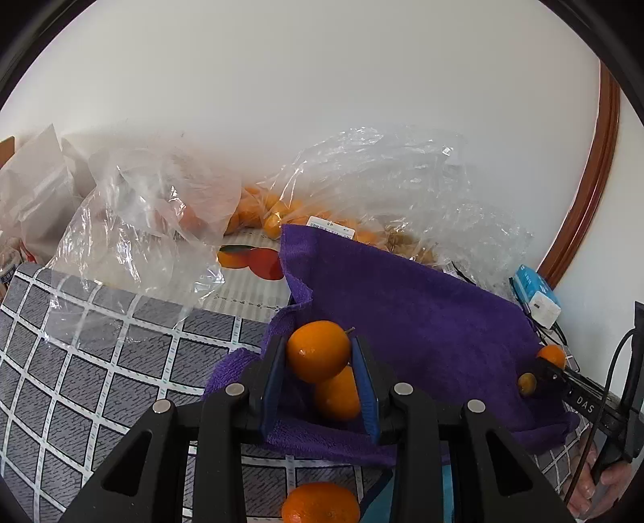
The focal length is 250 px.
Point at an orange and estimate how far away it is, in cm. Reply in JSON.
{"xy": [318, 349], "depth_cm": 10.3}
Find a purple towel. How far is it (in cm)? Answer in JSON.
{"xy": [450, 338], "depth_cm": 23.5}
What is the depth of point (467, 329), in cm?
25.7
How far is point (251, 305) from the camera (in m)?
0.207
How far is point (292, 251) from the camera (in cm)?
21.2
